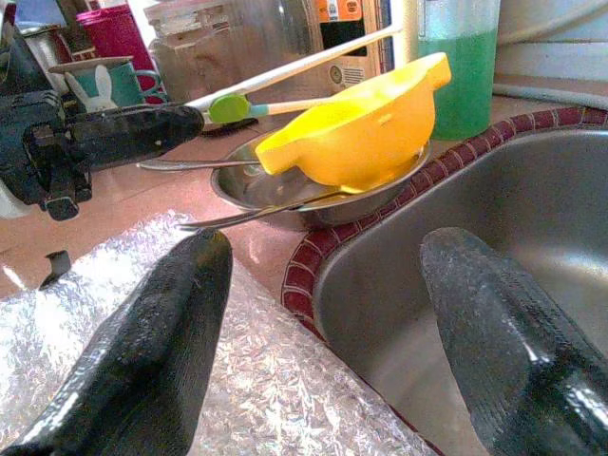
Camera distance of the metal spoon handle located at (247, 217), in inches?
9.9 inches.
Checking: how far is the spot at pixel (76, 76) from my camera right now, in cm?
44.3 centimetres.
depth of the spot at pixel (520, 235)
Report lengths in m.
0.388 metres.
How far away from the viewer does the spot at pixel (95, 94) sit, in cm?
46.0 centimetres.
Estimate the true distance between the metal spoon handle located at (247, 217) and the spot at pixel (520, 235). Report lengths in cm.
29.3 centimetres.
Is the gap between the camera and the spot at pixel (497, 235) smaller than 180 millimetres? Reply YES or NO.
NO.
